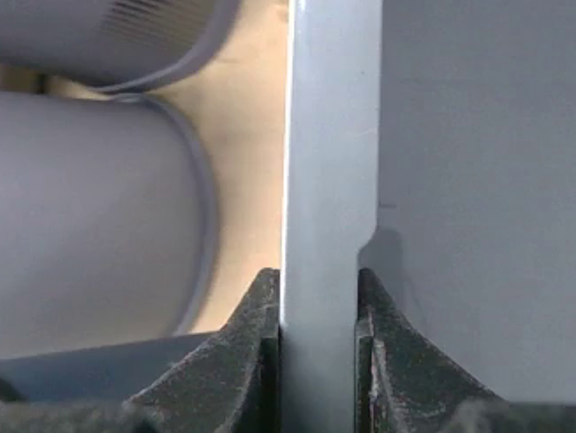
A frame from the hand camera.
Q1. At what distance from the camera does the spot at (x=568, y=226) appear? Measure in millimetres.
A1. Estimated at 219 mm.

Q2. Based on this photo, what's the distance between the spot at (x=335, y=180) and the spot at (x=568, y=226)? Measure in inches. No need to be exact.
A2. Roughly 5 in.

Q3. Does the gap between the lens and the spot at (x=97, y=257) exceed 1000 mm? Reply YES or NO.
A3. NO

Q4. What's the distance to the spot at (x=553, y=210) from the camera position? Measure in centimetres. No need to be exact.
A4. Around 22 cm.

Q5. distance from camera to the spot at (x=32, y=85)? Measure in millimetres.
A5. That's 771 mm.

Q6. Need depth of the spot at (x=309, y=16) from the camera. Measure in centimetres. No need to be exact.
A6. Depth: 12 cm.

